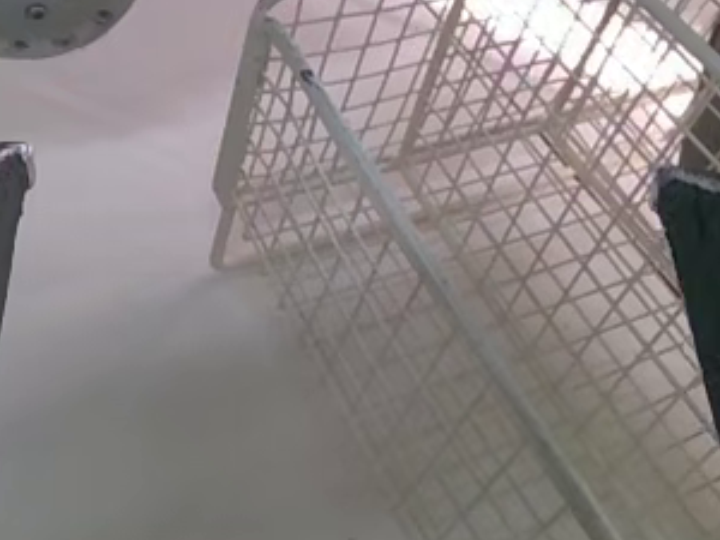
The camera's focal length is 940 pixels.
The spot at (565, 200) — depth?
(A) 361 millimeters (B) 170 millimeters (C) 248 millimeters
-> A
The spot at (622, 428) — depth?
(A) 312 millimeters (B) 146 millimeters
-> A
The spot at (526, 255) — depth?
(A) 683 millimeters (B) 174 millimeters (C) 345 millimeters (D) 88 millimeters
-> C
The spot at (613, 169) — depth?
(A) 662 millimeters (B) 373 millimeters
-> B
